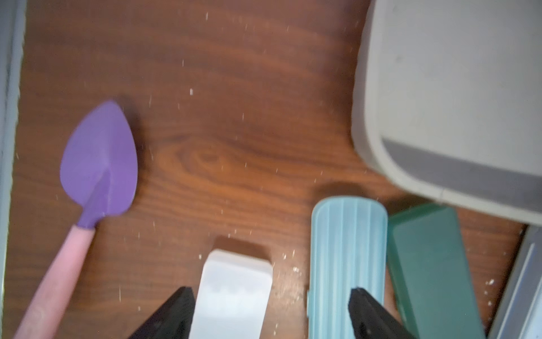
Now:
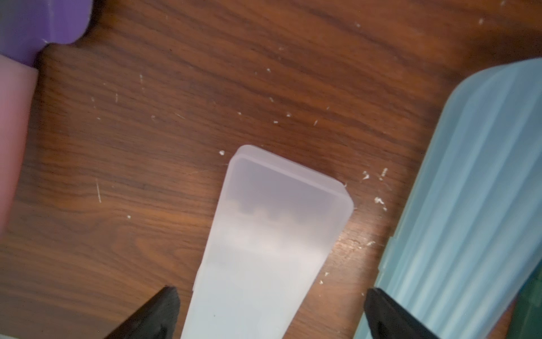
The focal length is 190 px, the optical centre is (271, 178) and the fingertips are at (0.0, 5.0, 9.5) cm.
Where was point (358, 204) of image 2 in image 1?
[285, 273]
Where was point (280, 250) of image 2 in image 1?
[237, 314]
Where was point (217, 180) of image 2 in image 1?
[198, 274]
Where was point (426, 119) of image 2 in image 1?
[306, 223]
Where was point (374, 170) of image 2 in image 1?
[287, 252]
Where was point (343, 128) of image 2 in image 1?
[265, 233]
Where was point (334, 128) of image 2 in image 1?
[261, 234]
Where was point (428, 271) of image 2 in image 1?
[330, 318]
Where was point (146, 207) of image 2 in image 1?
[152, 299]
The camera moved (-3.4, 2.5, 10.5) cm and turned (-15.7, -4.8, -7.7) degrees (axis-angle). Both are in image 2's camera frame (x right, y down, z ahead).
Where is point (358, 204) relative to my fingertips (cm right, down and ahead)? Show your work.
Match in image 1: (285, 273)
Lens distortion: small
With the camera's turn undone = (285, 273) rotated by (15.7, 4.8, 7.7) degrees = (291, 217)
Shift in x = 291 - 358 = -67 px
Pixels from centre = 291 - 271 = 20 px
Depth = (focal length · move right - pixels from centre · move ahead) / shift = (190 · (-3.4) - 20 · 10.5) / (-67) = (-646 - 210) / (-67) = -856 / (-67) = 12.8 cm
Right of the camera ≈ 5.9 cm
Down from the camera ≈ 1.6 cm
From the fingertips = (right, down, depth) - fingertips = (5.9, 1.6, 12.8) - (0.0, 5.0, 9.5) = (5.9, -3.4, 3.3) cm
Between the fingers? no
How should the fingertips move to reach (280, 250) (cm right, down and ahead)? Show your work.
Match in image 1: (237, 314)
Lens distortion: small
With the camera's turn undone = (237, 314) rotated by (15.7, 4.8, 7.7) degrees = (245, 242)
Shift in x = 245 - 280 = -35 px
Pixels from centre = 245 - 271 = -26 px
Depth = (focal length · move right - pixels from centre · move ahead) / shift = (190 · (-3.4) - (-26) · 10.5) / (-35) = (-646 - (-273)) / (-35) = -373 / (-35) = 10.7 cm
Right of the camera ≈ 0.5 cm
Down from the camera ≈ 3.8 cm
From the fingertips = (right, down, depth) - fingertips = (0.5, 3.8, 10.7) - (0.0, 5.0, 9.5) = (0.5, -1.2, 1.2) cm
Between the fingers? no
